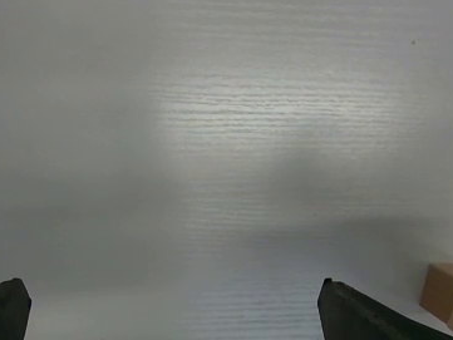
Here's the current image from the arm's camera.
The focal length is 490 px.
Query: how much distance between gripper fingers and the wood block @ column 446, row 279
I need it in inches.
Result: around 8.4 inches
